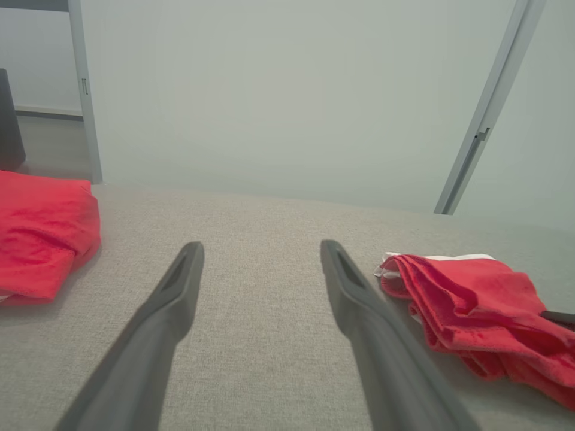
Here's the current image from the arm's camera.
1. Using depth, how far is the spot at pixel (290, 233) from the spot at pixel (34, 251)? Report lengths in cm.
27 centimetres
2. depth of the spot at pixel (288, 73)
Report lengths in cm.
70 centimetres
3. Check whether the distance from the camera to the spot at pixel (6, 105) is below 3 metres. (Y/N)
Y
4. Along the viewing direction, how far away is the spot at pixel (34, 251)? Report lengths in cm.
22 centimetres
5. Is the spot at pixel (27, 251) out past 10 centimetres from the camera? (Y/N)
Y
